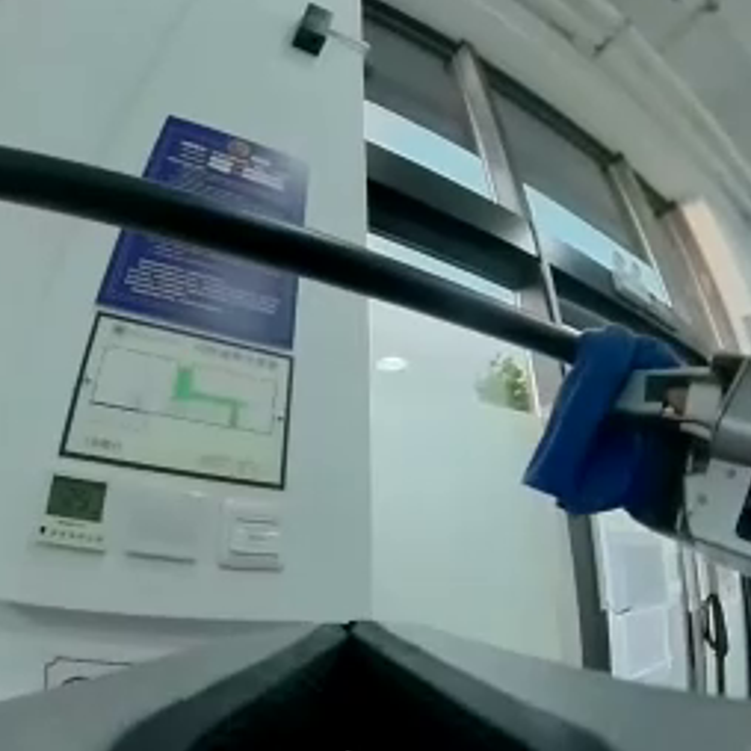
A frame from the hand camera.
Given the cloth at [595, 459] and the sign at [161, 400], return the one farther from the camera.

the sign

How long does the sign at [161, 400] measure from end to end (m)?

around 0.288 m

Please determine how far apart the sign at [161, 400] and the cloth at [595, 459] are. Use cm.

around 51.3 cm

